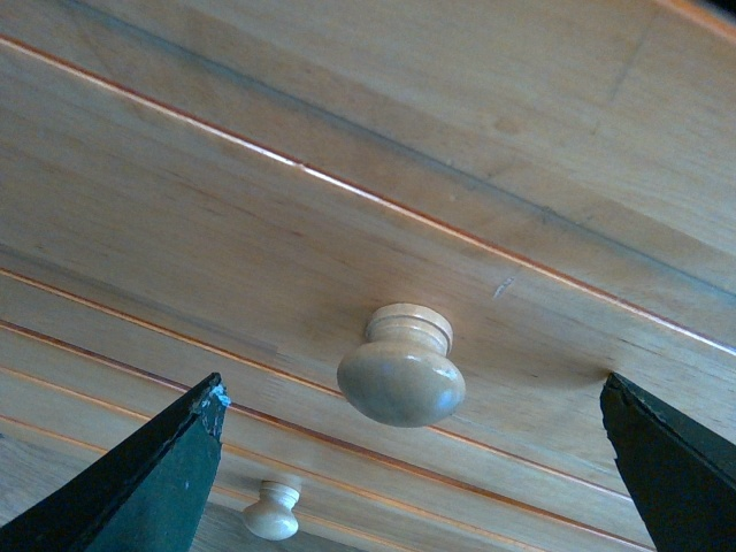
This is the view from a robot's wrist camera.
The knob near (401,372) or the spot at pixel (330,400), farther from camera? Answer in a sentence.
The spot at pixel (330,400) lies farther out.
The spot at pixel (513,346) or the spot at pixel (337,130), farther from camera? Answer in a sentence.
The spot at pixel (513,346) lies farther out.
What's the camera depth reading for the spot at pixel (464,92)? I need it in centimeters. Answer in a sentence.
Its depth is about 6.0 cm.
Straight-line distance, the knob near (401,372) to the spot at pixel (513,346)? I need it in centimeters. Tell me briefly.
Around 2.8 cm.
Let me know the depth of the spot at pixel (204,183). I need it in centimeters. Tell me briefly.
Estimated at 7.9 cm.
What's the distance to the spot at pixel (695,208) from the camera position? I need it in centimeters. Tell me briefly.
6.5 cm or so.
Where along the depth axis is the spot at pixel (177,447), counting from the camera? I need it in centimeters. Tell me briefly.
About 7.8 cm from the camera.
